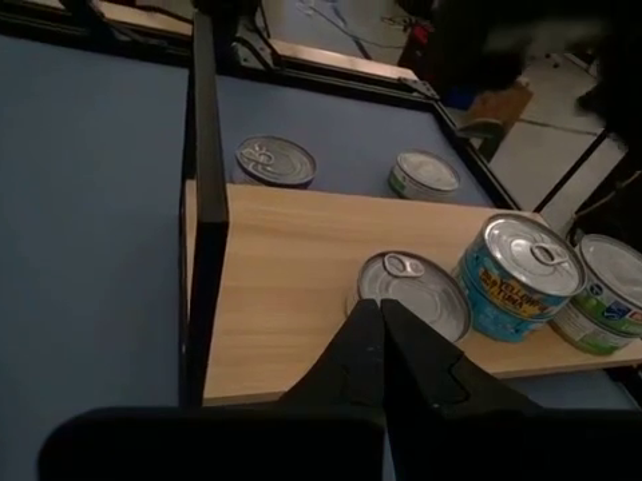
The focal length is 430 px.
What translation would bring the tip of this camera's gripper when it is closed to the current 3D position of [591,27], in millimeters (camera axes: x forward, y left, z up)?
(30, -75, 89)

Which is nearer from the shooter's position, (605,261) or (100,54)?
(605,261)

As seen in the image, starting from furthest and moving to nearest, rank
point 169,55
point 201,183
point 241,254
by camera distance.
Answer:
point 169,55
point 241,254
point 201,183

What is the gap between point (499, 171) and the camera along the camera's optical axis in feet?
8.378

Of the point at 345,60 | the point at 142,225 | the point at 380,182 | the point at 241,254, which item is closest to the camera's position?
the point at 241,254

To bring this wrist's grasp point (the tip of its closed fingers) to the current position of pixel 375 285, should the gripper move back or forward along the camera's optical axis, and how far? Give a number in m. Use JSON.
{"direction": "forward", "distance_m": 0.193}

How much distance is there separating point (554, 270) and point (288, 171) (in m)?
0.259

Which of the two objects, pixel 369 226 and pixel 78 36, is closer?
pixel 369 226

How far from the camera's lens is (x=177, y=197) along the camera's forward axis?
415 mm

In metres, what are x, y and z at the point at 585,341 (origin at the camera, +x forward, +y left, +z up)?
(0.351, -0.219, -0.083)

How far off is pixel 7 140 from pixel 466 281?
42.5 cm

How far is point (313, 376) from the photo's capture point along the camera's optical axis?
0.067 meters

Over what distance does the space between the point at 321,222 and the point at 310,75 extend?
37.5 centimetres

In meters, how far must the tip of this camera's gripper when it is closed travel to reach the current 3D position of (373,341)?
0.029

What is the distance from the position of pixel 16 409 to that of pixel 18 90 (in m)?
0.361

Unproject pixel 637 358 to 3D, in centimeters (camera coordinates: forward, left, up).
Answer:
(37.2, -27.9, -10.4)

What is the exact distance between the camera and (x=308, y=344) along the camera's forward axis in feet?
0.941

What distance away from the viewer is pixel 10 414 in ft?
0.807

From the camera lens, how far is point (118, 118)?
0.477 metres

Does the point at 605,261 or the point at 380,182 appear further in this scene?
the point at 380,182

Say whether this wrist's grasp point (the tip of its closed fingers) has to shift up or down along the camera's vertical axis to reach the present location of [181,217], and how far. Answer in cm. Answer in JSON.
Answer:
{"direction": "up", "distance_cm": 3.9}

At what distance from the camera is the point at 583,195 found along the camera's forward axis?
261.7 cm

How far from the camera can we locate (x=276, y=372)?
26.5 cm

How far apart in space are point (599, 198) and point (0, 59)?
252.5 cm

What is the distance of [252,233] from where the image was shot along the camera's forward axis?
34.7 cm

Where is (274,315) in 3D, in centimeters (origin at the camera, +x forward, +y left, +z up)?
(29.6, 3.1, -5.1)

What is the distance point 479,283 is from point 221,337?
19.2cm
